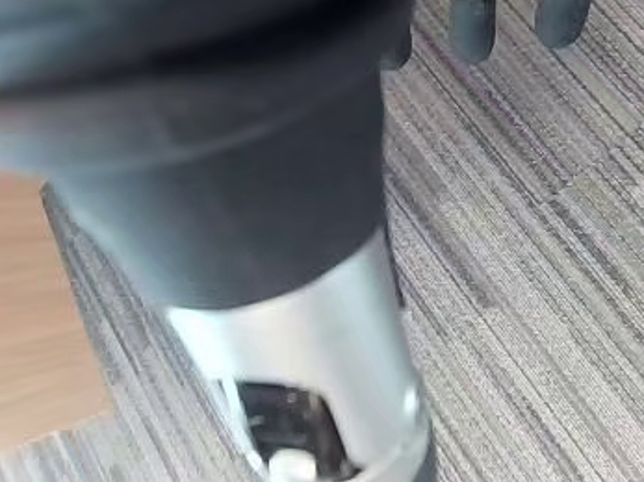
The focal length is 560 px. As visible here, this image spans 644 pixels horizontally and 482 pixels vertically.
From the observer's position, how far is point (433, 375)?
67.9cm

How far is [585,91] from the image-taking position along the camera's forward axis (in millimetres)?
536

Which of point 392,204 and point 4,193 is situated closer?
point 392,204

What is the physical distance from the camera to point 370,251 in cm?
6.1

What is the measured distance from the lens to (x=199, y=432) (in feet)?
3.034

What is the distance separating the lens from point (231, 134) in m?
0.047

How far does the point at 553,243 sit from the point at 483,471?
0.910ft

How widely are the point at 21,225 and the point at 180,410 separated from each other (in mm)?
382

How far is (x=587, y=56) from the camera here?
20.88 inches

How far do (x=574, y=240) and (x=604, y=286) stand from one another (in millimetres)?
55

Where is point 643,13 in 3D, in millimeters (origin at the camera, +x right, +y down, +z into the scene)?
(311, -221, 494)

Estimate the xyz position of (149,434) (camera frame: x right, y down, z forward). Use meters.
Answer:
(-0.271, 0.307, 0.994)

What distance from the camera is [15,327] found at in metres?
0.899

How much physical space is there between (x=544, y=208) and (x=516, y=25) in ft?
0.665

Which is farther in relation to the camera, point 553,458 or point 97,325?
point 97,325

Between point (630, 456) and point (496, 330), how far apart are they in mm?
179

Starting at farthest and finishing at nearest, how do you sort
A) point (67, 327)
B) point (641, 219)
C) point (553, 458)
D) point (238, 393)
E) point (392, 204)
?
point (67, 327)
point (392, 204)
point (553, 458)
point (641, 219)
point (238, 393)

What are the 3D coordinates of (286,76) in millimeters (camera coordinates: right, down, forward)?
(-3, -14, 46)

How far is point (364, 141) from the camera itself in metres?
0.055

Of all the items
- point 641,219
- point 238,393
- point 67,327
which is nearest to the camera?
point 238,393

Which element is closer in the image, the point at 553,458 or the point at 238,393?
the point at 238,393

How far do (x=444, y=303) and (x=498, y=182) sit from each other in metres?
0.157

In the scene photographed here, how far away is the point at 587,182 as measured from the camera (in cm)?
54.6
